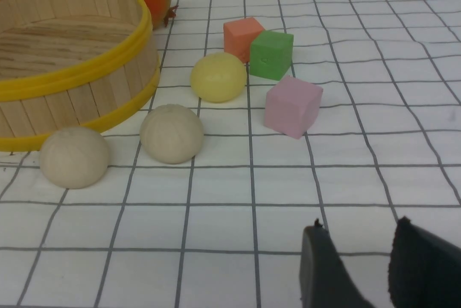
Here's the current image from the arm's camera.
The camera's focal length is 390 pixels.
**Question:** Jaw opening for one of the buns? [cm] Answer in JSON.
**Answer:** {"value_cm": 5.1}

**Question:** Depth reading at the buns? [cm] Answer in JSON.
**Answer:** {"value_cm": 30.1}

